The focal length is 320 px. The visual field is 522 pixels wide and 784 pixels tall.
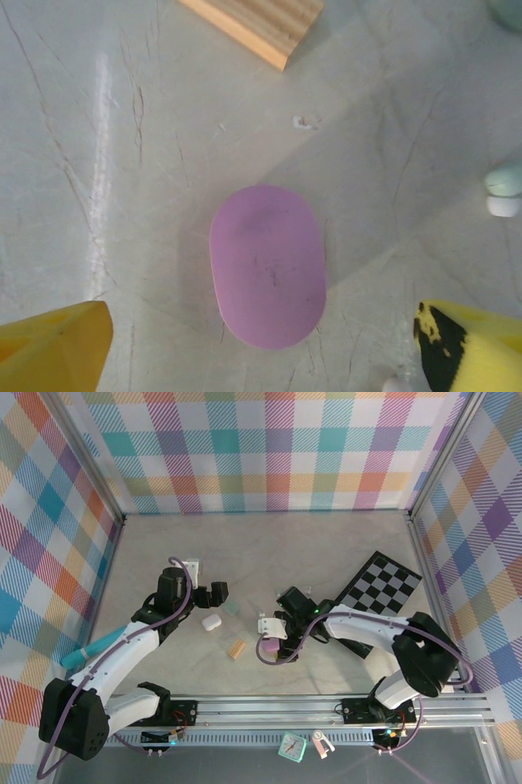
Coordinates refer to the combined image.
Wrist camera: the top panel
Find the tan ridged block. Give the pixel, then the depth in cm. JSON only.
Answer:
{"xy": [256, 24], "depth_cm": 12.8}

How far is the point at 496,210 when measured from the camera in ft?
0.464

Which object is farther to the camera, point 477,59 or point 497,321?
point 477,59

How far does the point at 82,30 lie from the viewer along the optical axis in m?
0.136

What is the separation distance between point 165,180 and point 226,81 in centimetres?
5.1

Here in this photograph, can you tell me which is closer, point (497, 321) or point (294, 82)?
point (497, 321)

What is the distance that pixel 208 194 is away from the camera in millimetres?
137

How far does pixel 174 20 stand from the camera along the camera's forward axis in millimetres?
140

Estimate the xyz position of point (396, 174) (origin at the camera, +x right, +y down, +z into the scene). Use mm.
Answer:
(63, -10, 144)

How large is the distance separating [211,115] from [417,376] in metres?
0.146

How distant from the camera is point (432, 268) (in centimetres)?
14.4

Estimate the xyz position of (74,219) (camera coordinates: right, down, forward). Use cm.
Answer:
(-7.6, 0.9, 13.3)

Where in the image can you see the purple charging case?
(268,266)

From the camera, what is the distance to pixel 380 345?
140 millimetres

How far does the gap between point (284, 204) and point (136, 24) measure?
0.101 metres

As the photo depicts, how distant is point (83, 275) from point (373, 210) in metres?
0.127

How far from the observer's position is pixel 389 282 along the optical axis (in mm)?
142

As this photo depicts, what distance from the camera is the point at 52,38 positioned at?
0.444 feet
